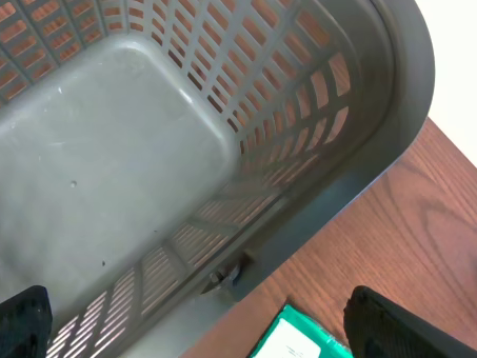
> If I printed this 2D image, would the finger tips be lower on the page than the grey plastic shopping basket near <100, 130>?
yes
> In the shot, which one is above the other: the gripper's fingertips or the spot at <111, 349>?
the gripper's fingertips
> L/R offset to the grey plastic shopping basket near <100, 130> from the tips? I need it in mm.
117 mm left
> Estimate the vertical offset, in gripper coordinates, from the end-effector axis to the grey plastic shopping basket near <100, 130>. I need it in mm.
52 mm down
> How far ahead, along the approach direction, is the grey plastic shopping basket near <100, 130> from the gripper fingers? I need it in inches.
13.0 in
